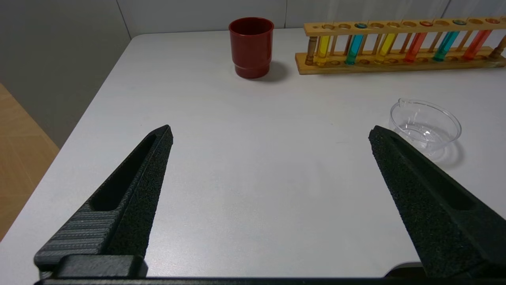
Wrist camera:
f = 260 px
Before the grasp: does the red cup fit within a 9.6 cm grip aperture? Return a boolean.
True

how long the red cup is? (Unit: centimetres) A rough figure will do.
That's around 11 cm.

Give me the direct distance from the red cup seen at <250, 29> to the blue tube seen at <450, 37>. (Unit: centimetres) A rough figure will do.
I'd say 37 cm.

What depth does the camera see the red cup at? (Unit: centimetres) A rough figure will do.
Maybe 49 cm.

